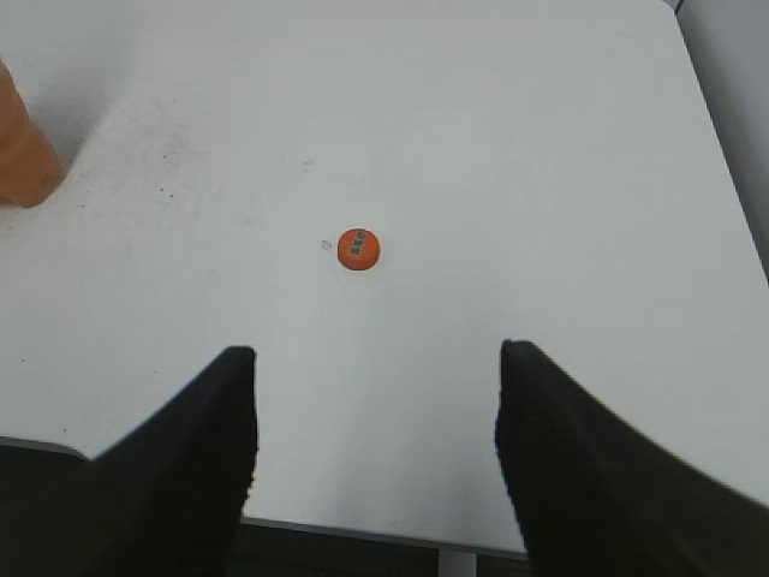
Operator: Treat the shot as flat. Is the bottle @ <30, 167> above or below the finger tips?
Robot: Above.
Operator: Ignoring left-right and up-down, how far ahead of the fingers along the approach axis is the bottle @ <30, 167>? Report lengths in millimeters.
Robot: Around 303 millimeters.
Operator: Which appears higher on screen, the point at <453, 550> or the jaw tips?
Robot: The jaw tips.
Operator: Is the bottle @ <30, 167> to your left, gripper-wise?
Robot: Yep.
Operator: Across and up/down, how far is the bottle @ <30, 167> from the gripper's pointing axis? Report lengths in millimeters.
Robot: Left by 233 millimeters, down by 33 millimeters.
